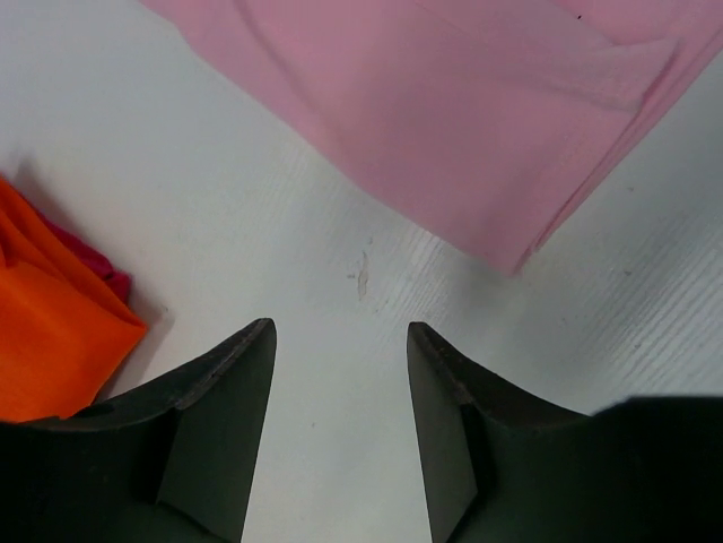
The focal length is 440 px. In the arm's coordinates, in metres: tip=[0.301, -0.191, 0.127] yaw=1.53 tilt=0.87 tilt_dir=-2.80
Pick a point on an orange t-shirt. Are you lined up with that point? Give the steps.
Orange t-shirt: at (45, 352)
Going straight down, the gripper lands at: (428, 291)
Error right in the image ≈ -0.252 m
Error up in the image ≈ -0.049 m
Image right, in the arm's axes = (cos(yaw), sin(yaw)) = (cos(1.53), sin(1.53)) = (0.041, 0.999)
Image up, in the arm's axes = (-sin(yaw), cos(yaw)) = (-0.999, 0.041)
Move = error right × image right + error up × image up = -0.252 × (0.041, 0.999) + (-0.049) × (-0.999, 0.041) = (0.039, -0.254) m
Goal = tip + move = (0.301, -0.191) + (0.039, -0.254) = (0.340, -0.445) m
Length of the move = √(0.039² + (-0.254)²) = 0.257 m
Lined up (within 0.02 m)? 0.257 ≥ 0.02, so no
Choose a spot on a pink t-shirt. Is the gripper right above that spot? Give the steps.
Pink t-shirt: at (452, 113)
Going straight down, the gripper lands at: (428, 291)
Error right in the image ≈ 0.014 m
Error up in the image ≈ 0.096 m
Image right, in the arm's axes = (cos(yaw), sin(yaw)) = (cos(1.53), sin(1.53)) = (0.041, 0.999)
Image up, in the arm's axes = (-sin(yaw), cos(yaw)) = (-0.999, 0.041)
Move = error right × image right + error up × image up = 0.014 × (0.041, 0.999) + 0.096 × (-0.999, 0.041) = (-0.095, 0.018) m
Goal = tip + move = (0.301, -0.191) + (-0.095, 0.018) = (0.206, -0.173) m
Length of the move = √((-0.095)² + 0.018²) = 0.097 m
Lined up (within 0.02 m)? 0.097 ≥ 0.02, so no
